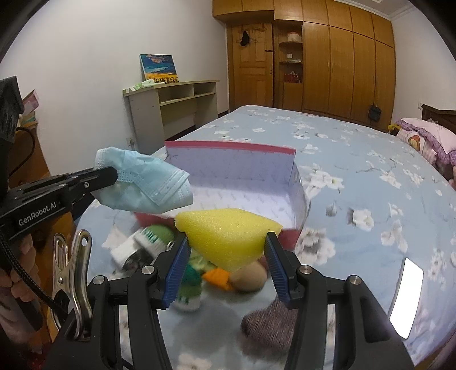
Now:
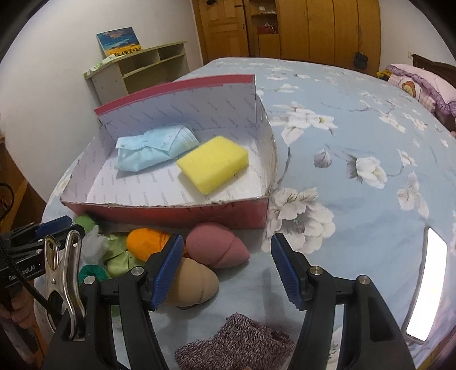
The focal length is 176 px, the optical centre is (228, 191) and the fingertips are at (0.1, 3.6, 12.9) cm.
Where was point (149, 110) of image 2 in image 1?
[214, 156]
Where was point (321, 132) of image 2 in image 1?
[332, 191]
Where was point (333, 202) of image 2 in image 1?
[335, 237]
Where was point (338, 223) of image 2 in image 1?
[337, 249]
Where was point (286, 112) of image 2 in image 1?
[309, 173]
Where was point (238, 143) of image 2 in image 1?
[276, 194]
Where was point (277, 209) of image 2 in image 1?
[301, 238]
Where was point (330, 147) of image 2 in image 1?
[337, 202]
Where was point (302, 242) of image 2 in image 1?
[315, 258]
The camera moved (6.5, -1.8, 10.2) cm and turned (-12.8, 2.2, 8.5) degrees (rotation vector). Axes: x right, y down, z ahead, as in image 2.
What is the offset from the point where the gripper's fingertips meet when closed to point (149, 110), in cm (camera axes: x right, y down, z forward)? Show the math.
Same point in image 1: (214, 156)
Lens distortion: too large to triangulate
Depth ≈ 23.2 cm
Right of the camera ≈ -12.3 cm
Down from the camera ≈ -12.5 cm
Offset = (right, down, depth) - fingertips = (-12.3, -12.5, 23.2) - (0.1, 3.6, 12.9) = (-12.4, -16.1, 10.3) cm
Would closing now pinch that exact spot? no
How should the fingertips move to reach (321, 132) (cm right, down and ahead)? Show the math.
Same point in image 1: (332, 191)
Lens distortion: too large to triangulate
Depth ≈ 23.0 cm
Right of the camera ≈ 14.1 cm
Down from the camera ≈ -9.0 cm
Offset = (right, down, depth) - fingertips = (14.1, -9.0, 23.0) - (0.1, 3.6, 12.9) = (14.0, -12.6, 10.1) cm
Would closing now pinch that exact spot? no
